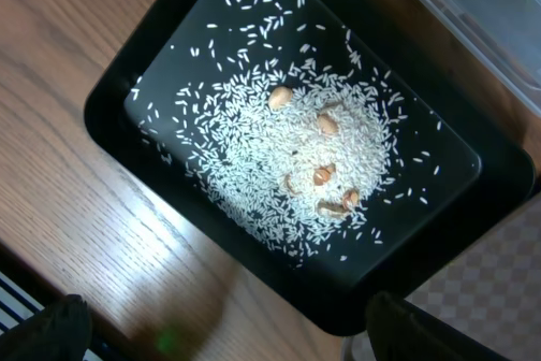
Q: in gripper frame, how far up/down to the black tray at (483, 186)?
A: 4.1 centimetres down.
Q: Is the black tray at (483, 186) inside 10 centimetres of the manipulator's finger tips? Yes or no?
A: No.
